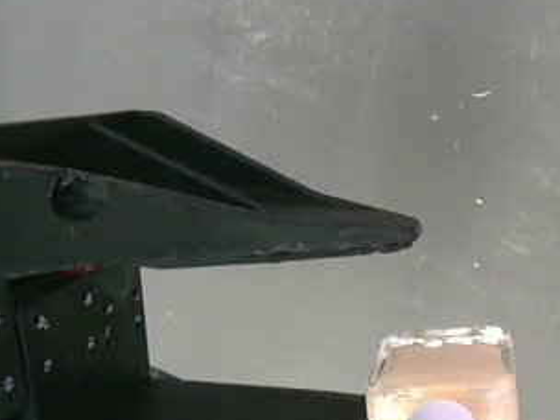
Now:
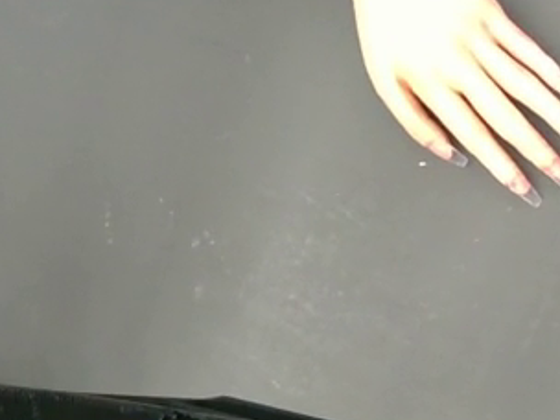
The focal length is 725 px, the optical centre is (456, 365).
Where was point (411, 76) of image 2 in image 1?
out of view
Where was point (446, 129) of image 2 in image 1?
out of view
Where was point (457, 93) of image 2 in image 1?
out of view
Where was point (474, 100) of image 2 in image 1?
out of view
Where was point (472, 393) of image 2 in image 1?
[323, 133]
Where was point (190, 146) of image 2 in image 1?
out of view
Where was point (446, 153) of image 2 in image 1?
out of view
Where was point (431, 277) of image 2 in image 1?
out of view
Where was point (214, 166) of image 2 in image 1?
out of view
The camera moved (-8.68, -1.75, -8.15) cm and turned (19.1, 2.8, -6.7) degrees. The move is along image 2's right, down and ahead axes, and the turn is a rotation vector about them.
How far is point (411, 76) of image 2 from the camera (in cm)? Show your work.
In image 1: out of view, so can't triangulate
Estimated depth ≈ 42.5 cm
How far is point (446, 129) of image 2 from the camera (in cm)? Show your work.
In image 1: out of view, so can't triangulate
Estimated depth ≈ 44.9 cm
